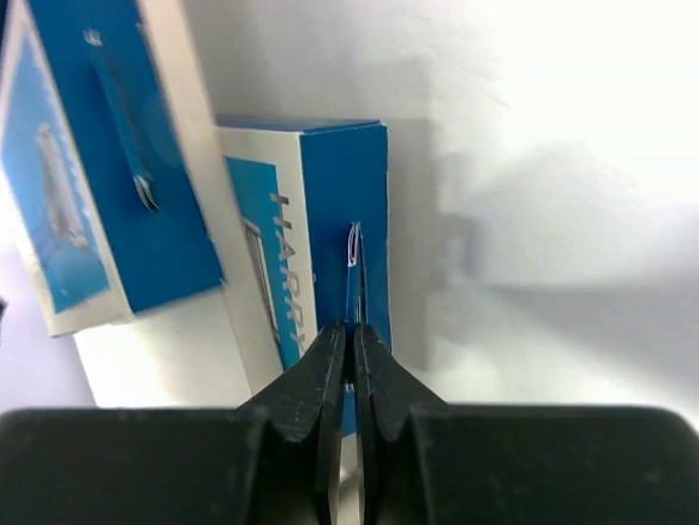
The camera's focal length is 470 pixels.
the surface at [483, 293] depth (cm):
16.6
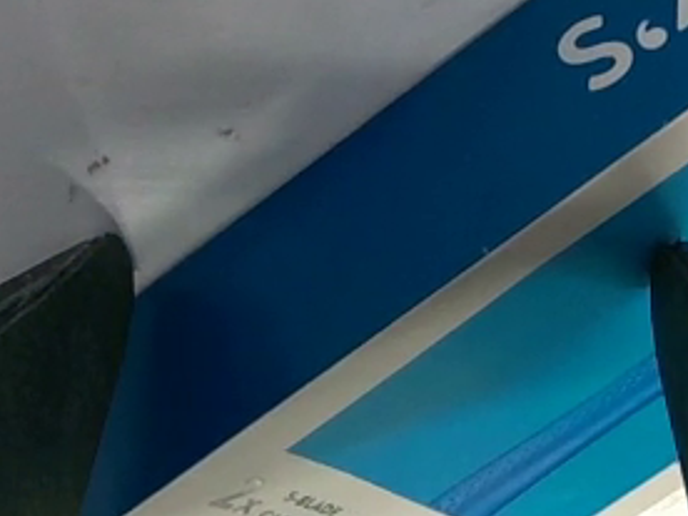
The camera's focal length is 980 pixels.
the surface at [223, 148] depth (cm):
14.6
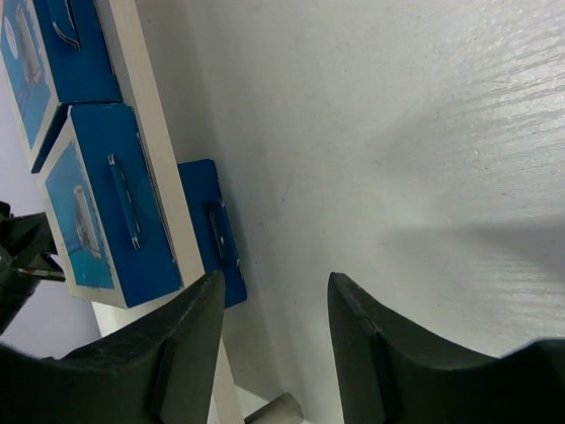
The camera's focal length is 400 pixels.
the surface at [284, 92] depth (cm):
22.1
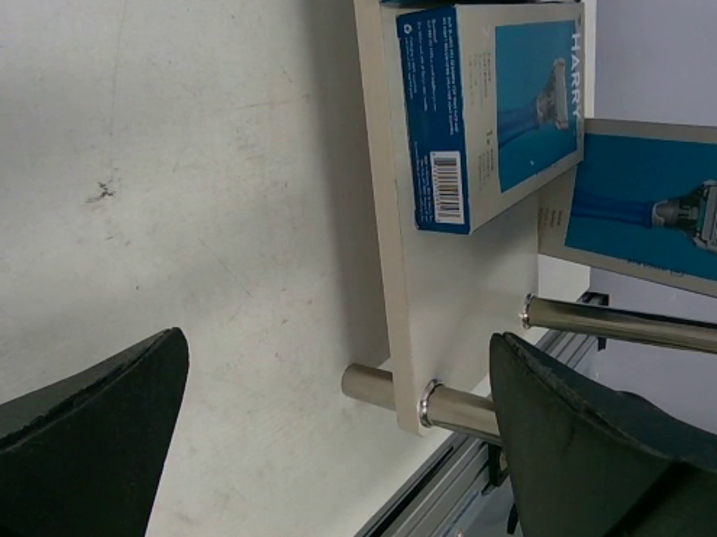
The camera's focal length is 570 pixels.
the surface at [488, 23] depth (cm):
29.1
